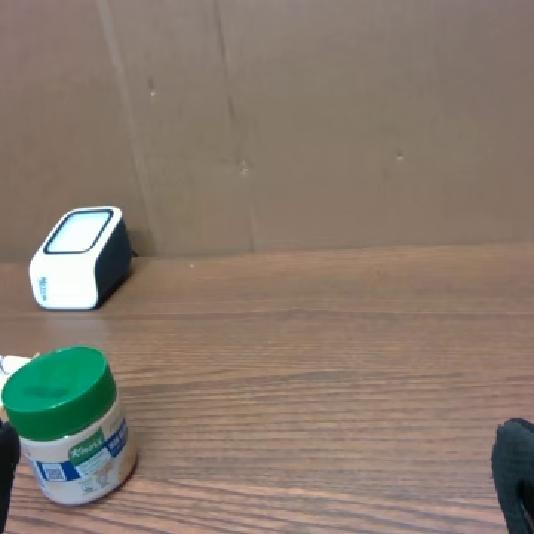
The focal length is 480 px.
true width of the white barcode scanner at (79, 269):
115 mm.
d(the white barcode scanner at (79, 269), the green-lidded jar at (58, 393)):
289 mm.
